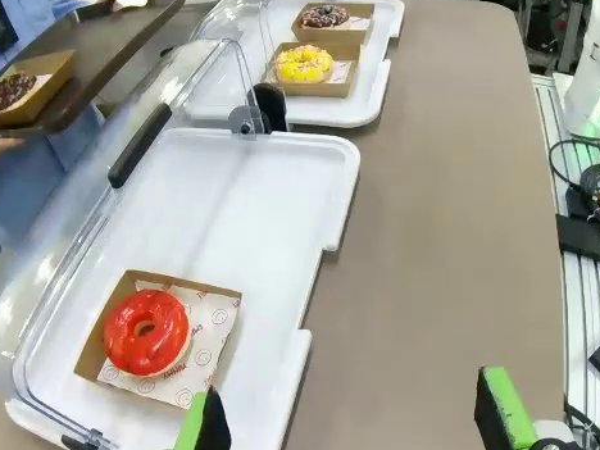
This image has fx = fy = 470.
### Camera distance of the spot at 187,259? I need it in centimeters.
52.0 cm

### Check if the red donut at 148,331 is closer to camera than the spot at 210,428.
no

### Distance of the spot at 55,51 from the lens? I need it in centimeters.
61.7 cm

### What depth does the camera see the spot at 123,125 at? I need it in centimeters.
38.1 cm

### How far does the camera sit from the spot at 244,203? I need it in centimeters.
56.7 cm

### Distance from the spot at 545,363 to the red donut at 148,331? I need it in centimeters.
39.7 cm

